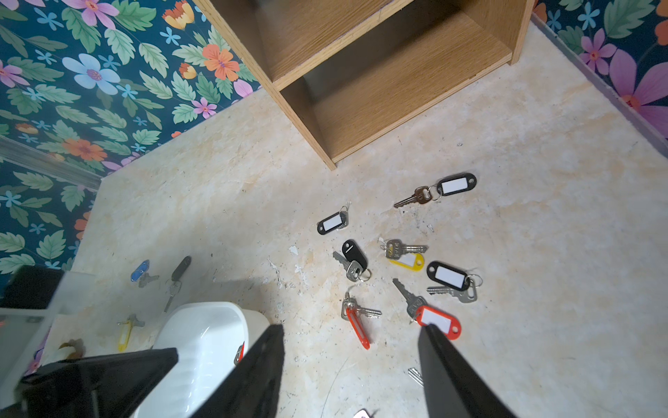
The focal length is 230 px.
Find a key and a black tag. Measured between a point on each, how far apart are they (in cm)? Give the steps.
Key: pixel (421, 196), depth ≈ 32.4 cm
Black tag: pixel (446, 275), depth ≈ 27.5 cm
Gap in the image plane ≈ 8.8 cm
Depth gap = 32.4 - 27.5 = 4.9 cm
Distance = sqrt(gap in the image plane^2 + depth gap^2) = sqrt(8.8^2 + 4.9^2) = 10.1 cm
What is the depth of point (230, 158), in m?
0.52
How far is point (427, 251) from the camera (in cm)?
29.6
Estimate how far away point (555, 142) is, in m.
0.29
